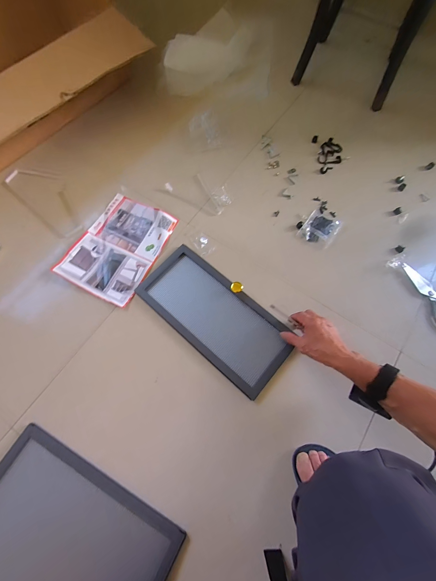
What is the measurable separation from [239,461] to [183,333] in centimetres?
27.7

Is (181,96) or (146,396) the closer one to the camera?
(146,396)

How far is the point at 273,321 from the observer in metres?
0.561

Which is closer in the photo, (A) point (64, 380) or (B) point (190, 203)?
(A) point (64, 380)

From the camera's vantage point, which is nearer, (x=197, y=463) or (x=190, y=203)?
(x=197, y=463)

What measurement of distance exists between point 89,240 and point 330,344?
0.620m

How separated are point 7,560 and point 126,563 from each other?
7.96 inches

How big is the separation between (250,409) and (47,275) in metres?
0.562

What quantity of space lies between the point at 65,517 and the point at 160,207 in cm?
69.3

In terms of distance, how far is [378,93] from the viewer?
788 mm

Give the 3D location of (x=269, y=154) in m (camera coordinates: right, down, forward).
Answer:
(0.155, -0.413, 0.744)

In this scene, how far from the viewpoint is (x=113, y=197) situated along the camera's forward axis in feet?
2.274

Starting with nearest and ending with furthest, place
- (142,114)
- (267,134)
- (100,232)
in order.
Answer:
(100,232) → (267,134) → (142,114)

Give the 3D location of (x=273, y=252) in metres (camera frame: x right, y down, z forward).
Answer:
(0.142, -0.097, 0.631)

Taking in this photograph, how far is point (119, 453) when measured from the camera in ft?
1.588

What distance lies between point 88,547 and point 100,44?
1.152 m

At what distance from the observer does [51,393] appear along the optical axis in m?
0.513

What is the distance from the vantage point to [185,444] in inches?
19.65

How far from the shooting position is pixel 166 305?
0.577 metres

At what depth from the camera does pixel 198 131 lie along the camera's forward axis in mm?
752

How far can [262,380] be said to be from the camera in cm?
51.6

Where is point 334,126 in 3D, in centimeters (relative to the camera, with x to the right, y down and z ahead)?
(37.0, -52.2, 77.9)

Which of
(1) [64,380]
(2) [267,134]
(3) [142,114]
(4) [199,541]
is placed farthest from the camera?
(3) [142,114]
